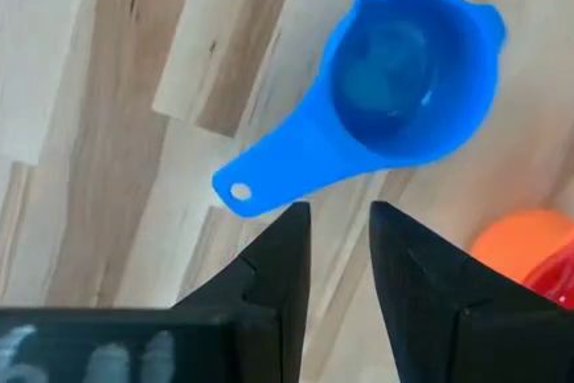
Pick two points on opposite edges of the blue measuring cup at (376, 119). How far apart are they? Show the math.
Real size ~ 6.1 cm
Endpoints: (318, 73), (428, 161)
Size in pixels = sqrt((428 - 318)**2 + (161 - 73)**2) = 141 px
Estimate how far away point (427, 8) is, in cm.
18.2
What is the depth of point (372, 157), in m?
0.184
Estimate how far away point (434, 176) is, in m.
0.247
